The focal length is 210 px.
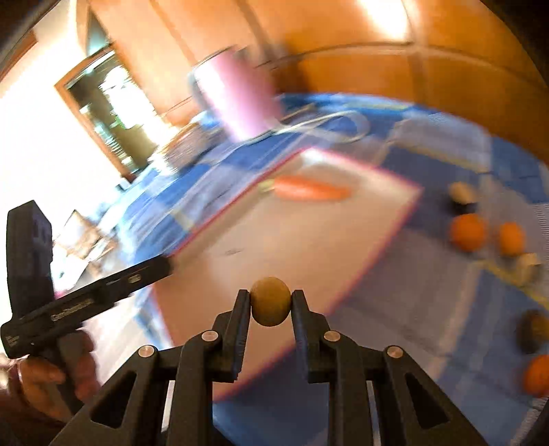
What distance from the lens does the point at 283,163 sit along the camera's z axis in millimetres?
293

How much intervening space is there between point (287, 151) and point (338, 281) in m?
0.27

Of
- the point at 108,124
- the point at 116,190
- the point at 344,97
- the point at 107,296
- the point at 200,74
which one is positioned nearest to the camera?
the point at 107,296

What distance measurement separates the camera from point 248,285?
0.22 m

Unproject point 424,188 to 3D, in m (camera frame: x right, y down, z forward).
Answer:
(0.198, -0.065, 0.212)

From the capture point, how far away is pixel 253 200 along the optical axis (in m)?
0.30

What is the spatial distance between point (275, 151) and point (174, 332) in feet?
1.15

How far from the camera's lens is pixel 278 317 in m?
0.11

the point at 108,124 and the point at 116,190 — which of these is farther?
the point at 108,124

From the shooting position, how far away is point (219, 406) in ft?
0.50

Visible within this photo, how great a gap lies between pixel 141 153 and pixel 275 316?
4.25 m

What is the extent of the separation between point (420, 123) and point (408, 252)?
0.931ft

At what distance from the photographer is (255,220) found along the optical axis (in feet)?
0.92

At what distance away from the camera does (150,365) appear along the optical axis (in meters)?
0.06

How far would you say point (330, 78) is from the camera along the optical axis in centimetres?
37.7

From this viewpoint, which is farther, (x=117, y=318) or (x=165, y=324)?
(x=117, y=318)

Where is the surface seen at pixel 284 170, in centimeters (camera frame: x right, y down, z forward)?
(2.1, -9.9, 29.5)
